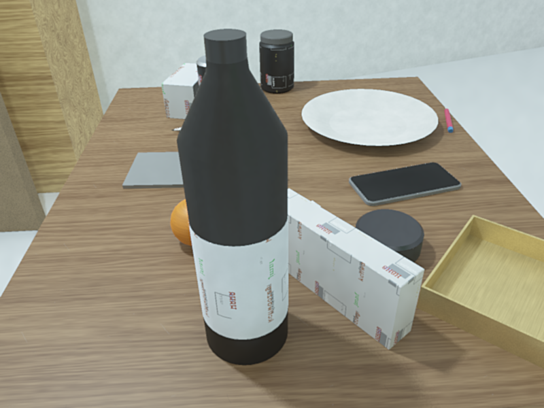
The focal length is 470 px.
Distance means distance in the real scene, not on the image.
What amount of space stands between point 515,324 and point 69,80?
2116 mm

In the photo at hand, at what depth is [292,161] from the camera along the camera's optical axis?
80.3cm

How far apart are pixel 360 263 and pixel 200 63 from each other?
0.555m

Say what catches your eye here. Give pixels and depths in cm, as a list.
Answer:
- box [352, 271]: 47.7 cm
- phone [403, 183]: 72.3 cm
- jar [277, 61]: 100.4 cm
- tile [154, 171]: 77.1 cm

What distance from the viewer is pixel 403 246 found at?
562 mm

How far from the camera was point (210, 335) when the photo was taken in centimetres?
46.9

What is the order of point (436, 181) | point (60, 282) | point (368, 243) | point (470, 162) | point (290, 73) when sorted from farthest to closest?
point (290, 73) → point (470, 162) → point (436, 181) → point (60, 282) → point (368, 243)

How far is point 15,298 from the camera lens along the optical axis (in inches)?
21.74

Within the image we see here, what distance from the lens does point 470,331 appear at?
0.495 m

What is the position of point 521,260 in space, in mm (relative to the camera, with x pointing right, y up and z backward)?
(310, -71, -583)

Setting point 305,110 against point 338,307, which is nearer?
point 338,307

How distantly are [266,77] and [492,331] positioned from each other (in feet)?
2.387

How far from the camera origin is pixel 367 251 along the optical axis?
0.472 meters

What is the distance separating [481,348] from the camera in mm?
481

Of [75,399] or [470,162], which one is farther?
[470,162]

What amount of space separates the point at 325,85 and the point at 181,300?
2.320 ft

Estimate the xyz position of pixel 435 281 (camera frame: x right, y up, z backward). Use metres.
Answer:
(0.192, -0.091, -0.552)

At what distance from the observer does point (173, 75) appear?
952 mm
